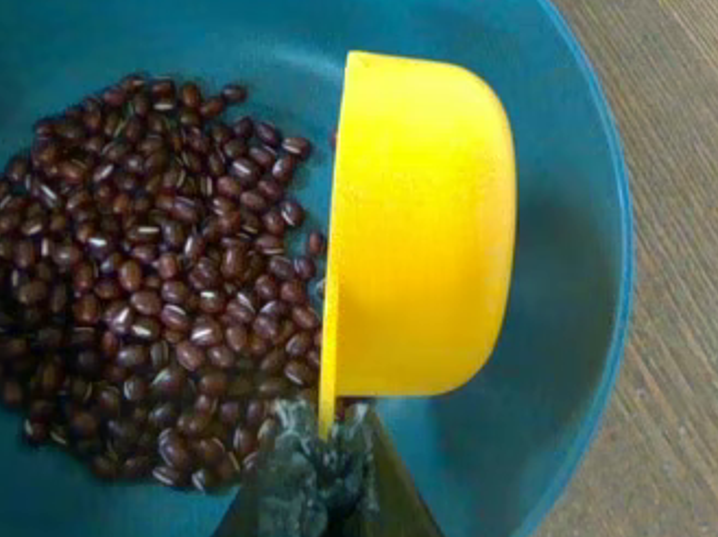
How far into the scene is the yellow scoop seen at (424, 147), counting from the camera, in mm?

107 mm.

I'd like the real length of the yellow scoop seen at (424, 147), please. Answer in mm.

54 mm.

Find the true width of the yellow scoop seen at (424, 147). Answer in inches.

1 in.

